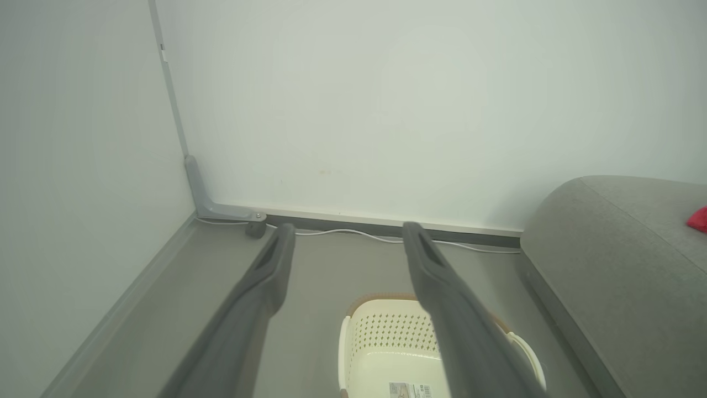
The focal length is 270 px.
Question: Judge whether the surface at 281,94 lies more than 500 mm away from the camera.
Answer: Yes.

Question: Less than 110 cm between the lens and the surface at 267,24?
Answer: Yes.

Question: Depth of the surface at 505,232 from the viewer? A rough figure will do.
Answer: Approx. 92 cm.

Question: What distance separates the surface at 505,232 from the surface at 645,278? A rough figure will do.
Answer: Approx. 50 cm.

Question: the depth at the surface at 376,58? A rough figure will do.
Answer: Approx. 64 cm.

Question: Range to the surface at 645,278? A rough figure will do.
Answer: Approx. 42 cm.

